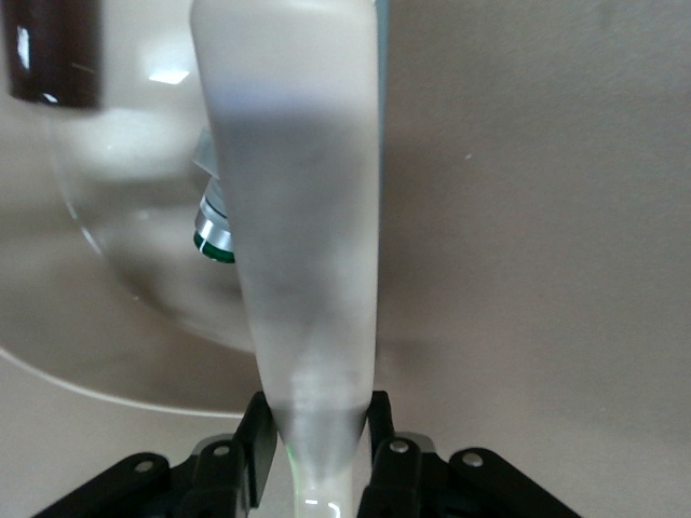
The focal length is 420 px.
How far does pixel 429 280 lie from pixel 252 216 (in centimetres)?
9.3

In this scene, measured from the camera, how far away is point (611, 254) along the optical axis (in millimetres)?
163

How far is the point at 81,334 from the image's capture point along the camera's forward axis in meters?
0.193

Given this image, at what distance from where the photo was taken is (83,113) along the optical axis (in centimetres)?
18.4

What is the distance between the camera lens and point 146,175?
19.0 centimetres

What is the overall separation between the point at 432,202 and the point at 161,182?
0.121 m

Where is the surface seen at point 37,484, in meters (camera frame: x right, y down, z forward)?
(-0.246, 0.177, 0.329)

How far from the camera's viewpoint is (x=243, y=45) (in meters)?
0.100

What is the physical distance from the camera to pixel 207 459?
4.44 inches

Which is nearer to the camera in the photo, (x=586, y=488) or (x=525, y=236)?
(x=525, y=236)

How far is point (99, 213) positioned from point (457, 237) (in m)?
0.169

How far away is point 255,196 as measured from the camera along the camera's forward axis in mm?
119

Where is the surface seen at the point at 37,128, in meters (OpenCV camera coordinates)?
(-0.141, -0.060, 0.188)

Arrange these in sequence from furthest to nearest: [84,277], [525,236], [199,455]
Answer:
[84,277] > [525,236] > [199,455]

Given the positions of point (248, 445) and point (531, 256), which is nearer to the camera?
point (248, 445)

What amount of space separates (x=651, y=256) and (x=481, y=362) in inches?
3.21

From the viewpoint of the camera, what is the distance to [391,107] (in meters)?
0.162

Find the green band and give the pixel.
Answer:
[218, 253]

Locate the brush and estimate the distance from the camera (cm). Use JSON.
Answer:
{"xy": [296, 217], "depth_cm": 12.0}
